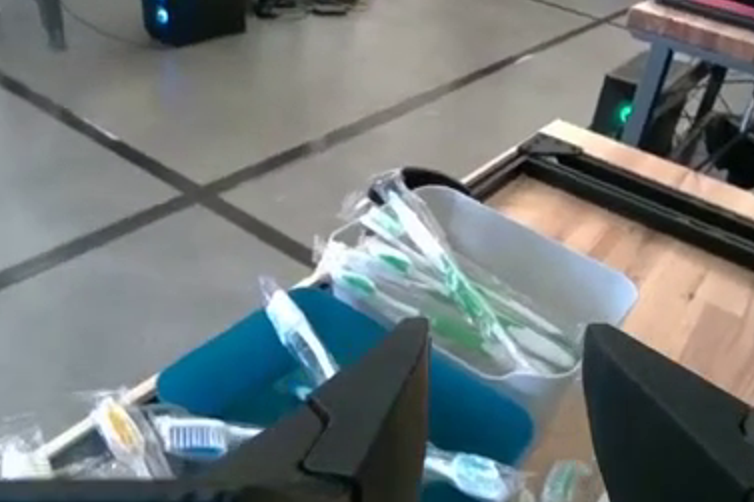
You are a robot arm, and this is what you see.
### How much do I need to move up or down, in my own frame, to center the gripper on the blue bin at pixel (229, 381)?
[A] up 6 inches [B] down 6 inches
B

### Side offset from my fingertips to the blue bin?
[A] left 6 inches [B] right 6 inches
A

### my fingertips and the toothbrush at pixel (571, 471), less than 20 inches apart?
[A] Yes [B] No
A

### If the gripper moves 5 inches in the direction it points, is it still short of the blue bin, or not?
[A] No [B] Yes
B

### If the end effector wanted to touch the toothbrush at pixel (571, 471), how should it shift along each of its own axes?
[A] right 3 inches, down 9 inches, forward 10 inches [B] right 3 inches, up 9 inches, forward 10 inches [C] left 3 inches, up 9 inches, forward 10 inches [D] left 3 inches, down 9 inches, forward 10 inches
A

